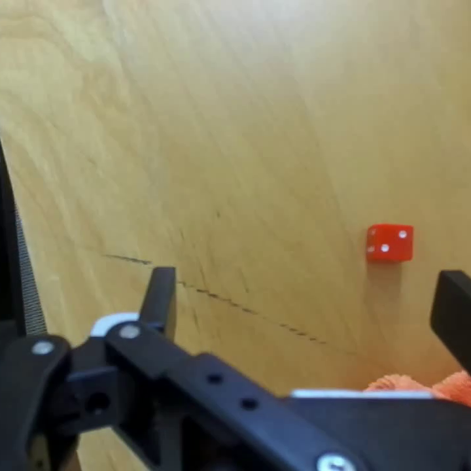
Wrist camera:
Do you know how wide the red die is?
Approx. 1.8 centimetres
